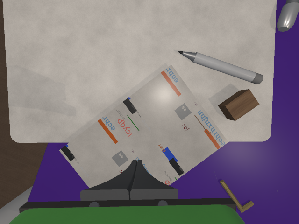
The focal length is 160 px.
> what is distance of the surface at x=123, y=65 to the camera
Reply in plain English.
The depth is 25.6 cm.
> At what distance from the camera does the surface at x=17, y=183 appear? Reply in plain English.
Its depth is about 109.9 cm.
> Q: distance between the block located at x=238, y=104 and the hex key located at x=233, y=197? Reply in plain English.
Approximately 15.4 cm.
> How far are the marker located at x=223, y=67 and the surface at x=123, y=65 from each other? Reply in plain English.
Approximately 15.3 cm.
